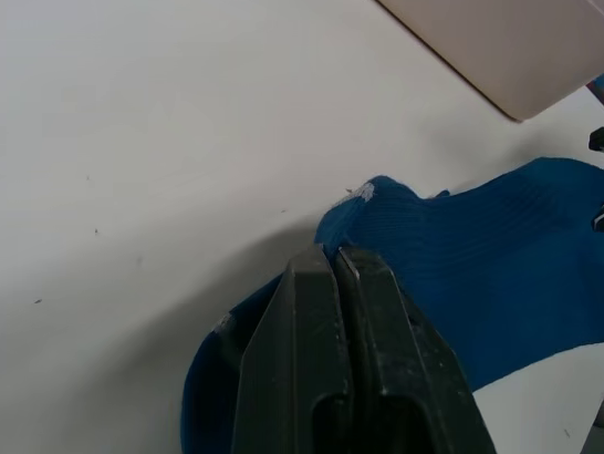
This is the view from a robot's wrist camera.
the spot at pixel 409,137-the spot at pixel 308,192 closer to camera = spot at pixel 308,192
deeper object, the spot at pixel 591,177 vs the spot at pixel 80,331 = spot at pixel 591,177
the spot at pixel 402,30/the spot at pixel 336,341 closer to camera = spot at pixel 336,341
